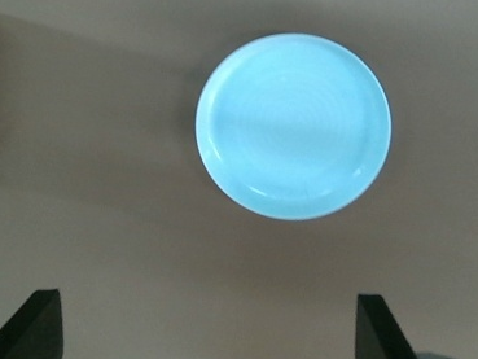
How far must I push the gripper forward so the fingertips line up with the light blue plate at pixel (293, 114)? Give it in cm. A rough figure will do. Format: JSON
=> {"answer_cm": 33}
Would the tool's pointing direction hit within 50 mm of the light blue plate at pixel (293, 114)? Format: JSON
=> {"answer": false}
